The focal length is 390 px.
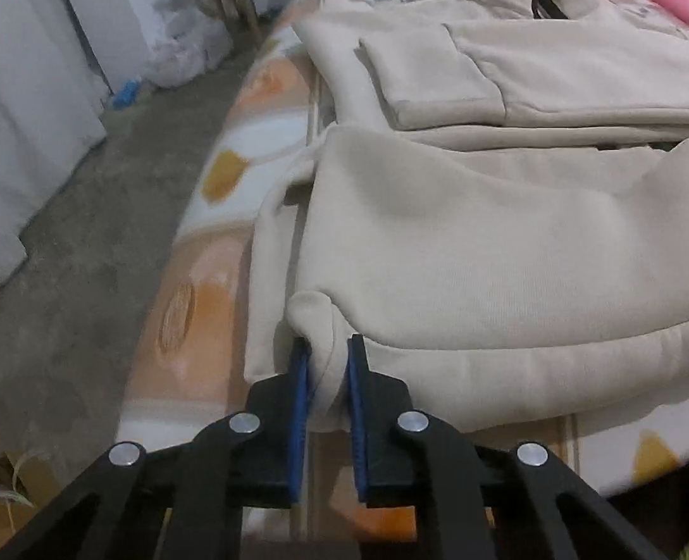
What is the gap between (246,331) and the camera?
163 millimetres

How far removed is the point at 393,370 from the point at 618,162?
0.169m

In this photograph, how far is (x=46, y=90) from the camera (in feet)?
3.147

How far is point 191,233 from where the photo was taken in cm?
20.1

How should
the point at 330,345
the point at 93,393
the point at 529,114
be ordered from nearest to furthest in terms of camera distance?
the point at 330,345, the point at 529,114, the point at 93,393

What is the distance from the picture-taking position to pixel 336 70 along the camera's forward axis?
0.231m

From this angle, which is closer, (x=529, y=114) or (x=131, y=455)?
(x=131, y=455)

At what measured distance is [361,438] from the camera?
0.076 metres

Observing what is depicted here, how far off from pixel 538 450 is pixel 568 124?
19.2 centimetres

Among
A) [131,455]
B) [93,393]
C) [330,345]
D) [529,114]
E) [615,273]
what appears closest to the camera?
[131,455]

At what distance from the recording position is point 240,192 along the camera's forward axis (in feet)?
0.683

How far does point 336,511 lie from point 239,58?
173.2 cm

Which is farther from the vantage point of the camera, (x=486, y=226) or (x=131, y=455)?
(x=486, y=226)

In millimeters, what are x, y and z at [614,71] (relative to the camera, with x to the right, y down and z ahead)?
(199, -146, 202)

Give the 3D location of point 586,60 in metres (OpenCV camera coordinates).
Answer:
(0.181, -0.157, 0.212)

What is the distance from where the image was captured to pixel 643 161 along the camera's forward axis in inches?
6.57

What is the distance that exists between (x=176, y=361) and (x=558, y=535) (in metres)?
0.159

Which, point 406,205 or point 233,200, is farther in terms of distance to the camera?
point 233,200

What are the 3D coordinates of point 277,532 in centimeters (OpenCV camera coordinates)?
(-2.4, 9.5, 12.2)

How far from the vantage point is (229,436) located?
7.2cm

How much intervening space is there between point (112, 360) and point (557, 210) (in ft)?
2.812

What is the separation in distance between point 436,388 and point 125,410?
5.54 inches

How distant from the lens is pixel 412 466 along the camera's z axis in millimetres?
69
